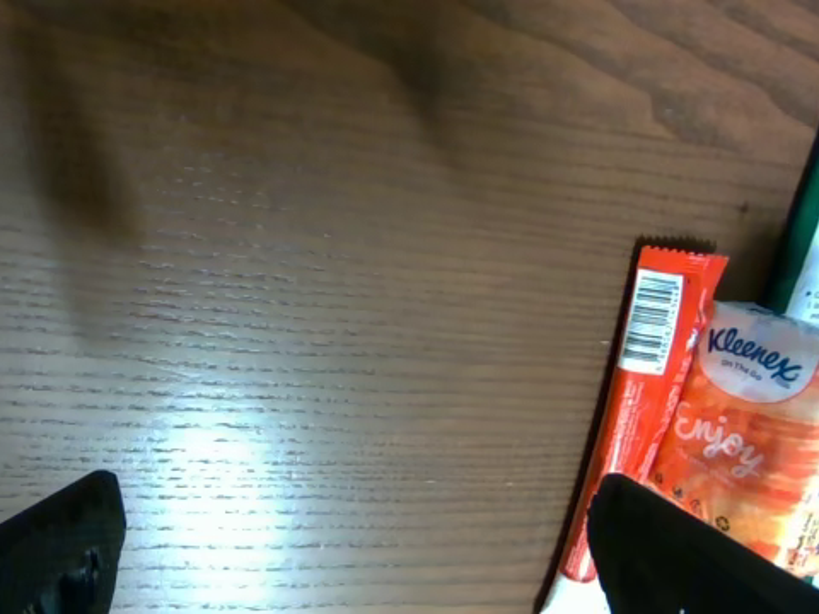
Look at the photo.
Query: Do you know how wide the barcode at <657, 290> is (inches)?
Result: 0.6 in
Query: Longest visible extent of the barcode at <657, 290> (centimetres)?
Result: 3.3 cm
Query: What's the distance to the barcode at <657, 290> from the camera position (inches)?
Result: 7.0 in
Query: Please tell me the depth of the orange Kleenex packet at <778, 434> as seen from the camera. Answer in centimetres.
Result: 16.7 cm
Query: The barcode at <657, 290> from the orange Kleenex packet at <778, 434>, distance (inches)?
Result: 2.2 in
